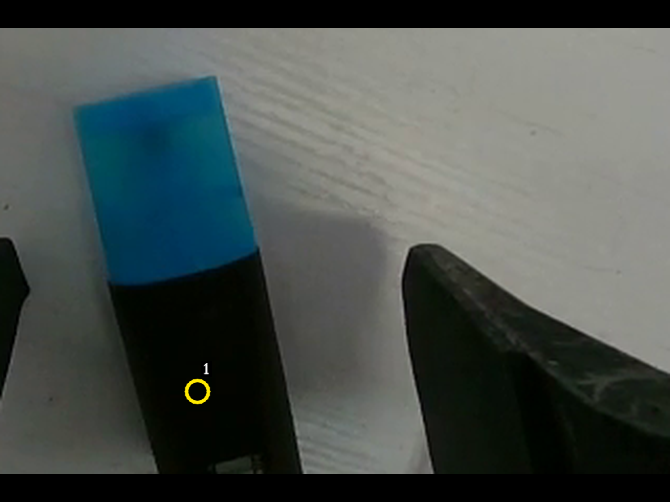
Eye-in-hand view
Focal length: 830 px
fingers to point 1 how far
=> Roughly 2.3 cm
